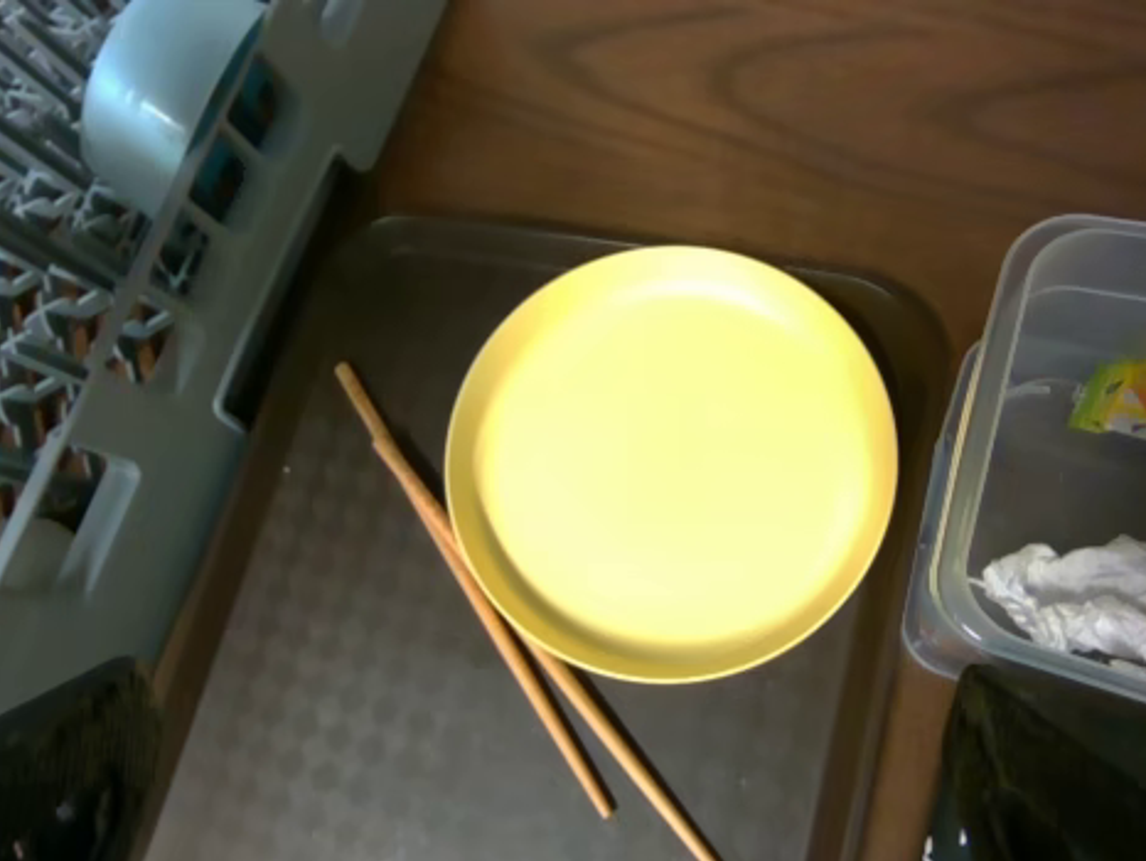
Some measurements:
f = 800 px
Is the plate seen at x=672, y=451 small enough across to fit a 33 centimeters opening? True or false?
true
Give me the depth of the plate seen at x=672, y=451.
Close to 34.8 centimeters.
